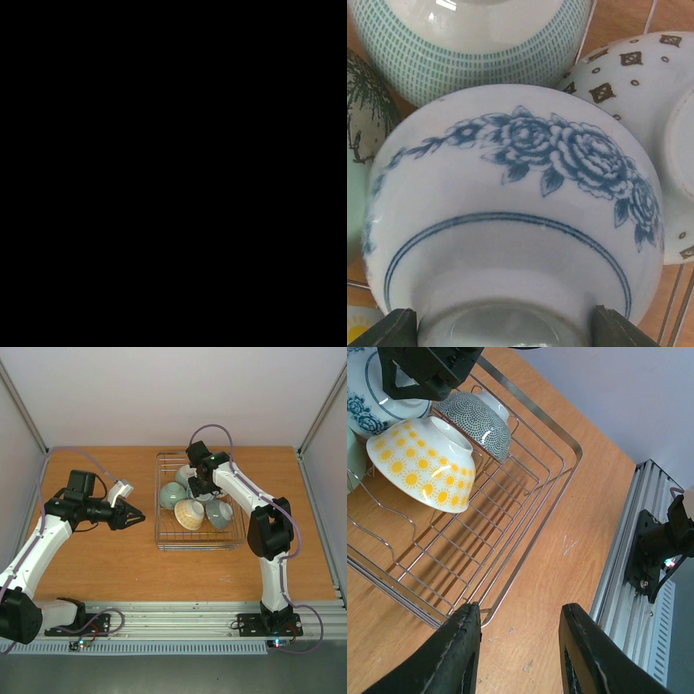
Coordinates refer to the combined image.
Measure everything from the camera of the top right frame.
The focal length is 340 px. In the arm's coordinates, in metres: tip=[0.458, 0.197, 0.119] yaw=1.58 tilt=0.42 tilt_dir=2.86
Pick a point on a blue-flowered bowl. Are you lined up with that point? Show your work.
Blue-flowered bowl: pixel (514, 199)
Going straight down, the gripper lands at: (504, 328)
Offset right in the picture ~ 0.001 m
Offset up in the picture ~ 0.036 m
Picture right, in the arm's axes = (cos(yaw), sin(yaw)) = (cos(1.58), sin(1.58)) = (-0.009, 1.000)
Picture up, in the arm's axes = (-sin(yaw), cos(yaw)) = (-1.000, -0.009)
Move = offset right * picture right + offset up * picture up = 0.001 * (-0.009, 1.000) + 0.036 * (-1.000, -0.009) = (-0.036, 0.001) m
New position = tip + move = (0.458, 0.197) + (-0.036, 0.001) = (0.422, 0.198) m
Length of the move = sqrt((-0.036)**2 + 0.001**2) = 0.036 m
Lined up (within 0.02 m)? 0.036 >= 0.02, so no
